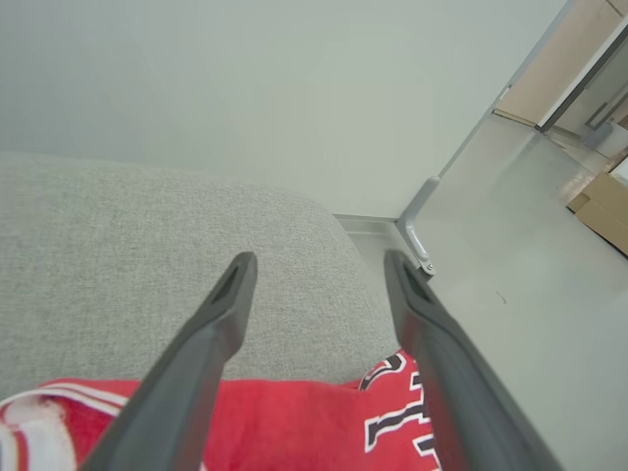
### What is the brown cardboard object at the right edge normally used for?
It looks like a cardboard box, which is normally used for storing or shipping things.

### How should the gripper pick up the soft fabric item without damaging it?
Pinch a loose fold gently and lift slowly so the cloth doesn't snag or stretch.

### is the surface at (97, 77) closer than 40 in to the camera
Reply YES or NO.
YES

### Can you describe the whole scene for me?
Two dark gripper fingers reach down toward a bright red cloth item with white and black markings, which lies in front of a grey fabric-covered surface. Behind that is a plain pale panel, and a smooth grey floor stretches off to the right. Part of a brown cardboard box sits at the right edge.

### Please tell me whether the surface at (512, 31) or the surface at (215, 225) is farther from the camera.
The surface at (512, 31) is farther.

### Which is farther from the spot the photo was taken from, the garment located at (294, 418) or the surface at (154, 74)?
I think the surface at (154, 74).

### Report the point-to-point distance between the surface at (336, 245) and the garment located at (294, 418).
Roughly 7.9 in.

